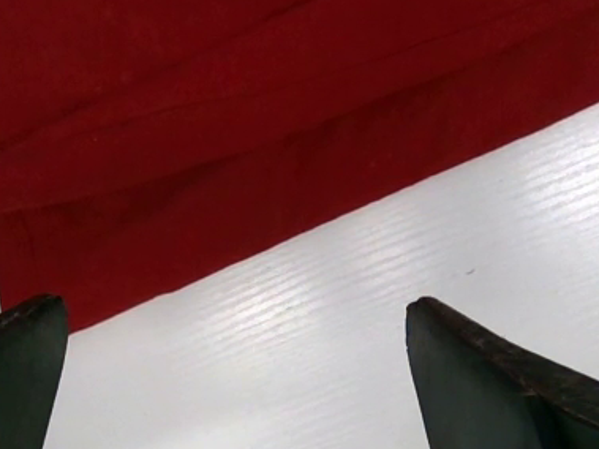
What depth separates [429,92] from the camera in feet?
0.80

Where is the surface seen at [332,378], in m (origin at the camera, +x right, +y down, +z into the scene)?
(0.015, 0.070, 0.281)

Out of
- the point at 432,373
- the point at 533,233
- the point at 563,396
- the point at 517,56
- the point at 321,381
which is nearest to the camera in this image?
the point at 563,396

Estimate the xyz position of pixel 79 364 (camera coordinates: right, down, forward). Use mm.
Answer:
(-104, 66, 284)

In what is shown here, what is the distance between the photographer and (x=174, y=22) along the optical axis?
0.24 metres

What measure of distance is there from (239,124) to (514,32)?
0.355 ft

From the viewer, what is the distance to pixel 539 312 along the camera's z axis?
270 millimetres

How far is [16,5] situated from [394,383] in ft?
0.74

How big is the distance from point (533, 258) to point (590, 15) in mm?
96

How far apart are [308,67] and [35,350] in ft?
0.50

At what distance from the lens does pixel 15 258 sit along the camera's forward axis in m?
0.26

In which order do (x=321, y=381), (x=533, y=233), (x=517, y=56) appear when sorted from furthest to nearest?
(x=321, y=381) > (x=533, y=233) > (x=517, y=56)

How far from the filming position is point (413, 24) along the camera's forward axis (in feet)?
0.77

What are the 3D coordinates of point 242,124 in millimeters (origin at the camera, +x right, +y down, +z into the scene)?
(-23, -39, 243)

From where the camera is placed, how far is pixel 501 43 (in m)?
0.24

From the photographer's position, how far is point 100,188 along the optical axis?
238 mm

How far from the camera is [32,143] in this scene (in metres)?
0.23

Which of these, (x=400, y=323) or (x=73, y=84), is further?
(x=400, y=323)

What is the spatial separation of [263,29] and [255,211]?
72 mm

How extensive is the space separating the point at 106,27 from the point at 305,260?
125 millimetres

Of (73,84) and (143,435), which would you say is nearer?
(73,84)

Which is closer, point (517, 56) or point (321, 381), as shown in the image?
point (517, 56)

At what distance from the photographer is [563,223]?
0.26 m
